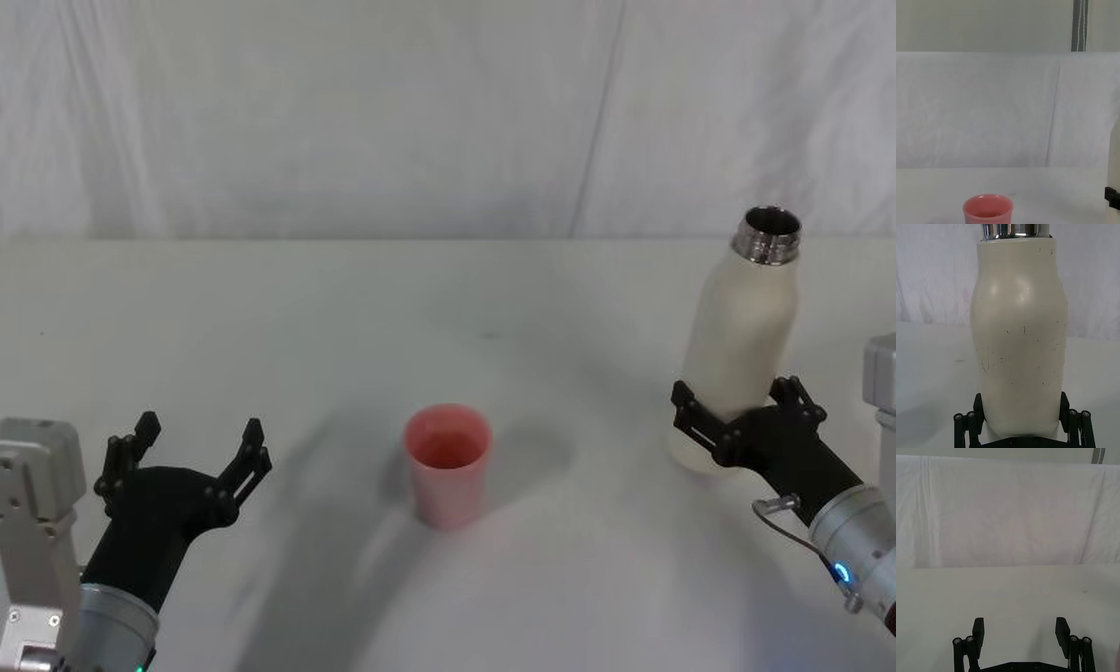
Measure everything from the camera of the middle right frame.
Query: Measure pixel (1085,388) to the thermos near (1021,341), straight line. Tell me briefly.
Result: The distance is about 8.9 inches.
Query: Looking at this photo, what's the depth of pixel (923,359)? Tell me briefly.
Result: 15.8 inches.
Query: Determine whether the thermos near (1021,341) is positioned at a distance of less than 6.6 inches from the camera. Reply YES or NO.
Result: YES
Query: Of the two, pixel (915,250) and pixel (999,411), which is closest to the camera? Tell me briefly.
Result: Pixel (999,411) sits closer.
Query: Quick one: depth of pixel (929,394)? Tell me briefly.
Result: 11.7 inches or so.
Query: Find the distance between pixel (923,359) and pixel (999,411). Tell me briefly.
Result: They're about 12.7 inches apart.
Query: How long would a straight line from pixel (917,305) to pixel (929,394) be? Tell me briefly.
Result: It's about 18.5 inches.
